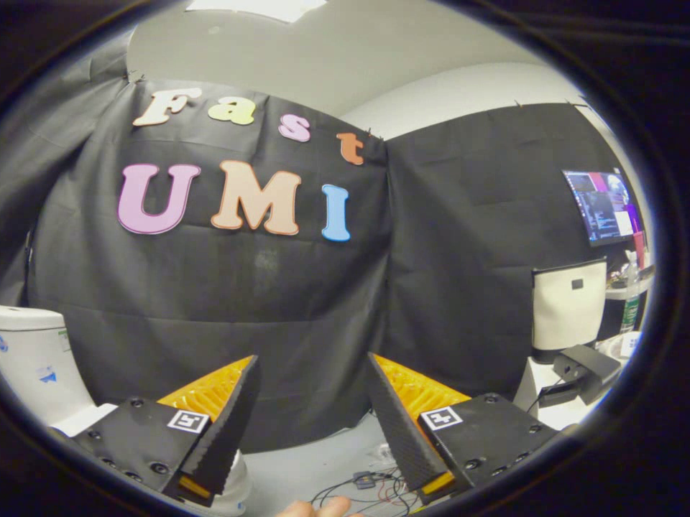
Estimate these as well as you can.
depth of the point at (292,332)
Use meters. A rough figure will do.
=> 0.80
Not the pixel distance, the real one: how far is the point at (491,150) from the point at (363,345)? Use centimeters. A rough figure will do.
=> 128
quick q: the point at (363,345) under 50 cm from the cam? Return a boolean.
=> false
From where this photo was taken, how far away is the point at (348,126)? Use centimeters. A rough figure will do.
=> 121
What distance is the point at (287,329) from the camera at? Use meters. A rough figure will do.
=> 0.79
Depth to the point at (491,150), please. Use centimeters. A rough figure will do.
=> 92
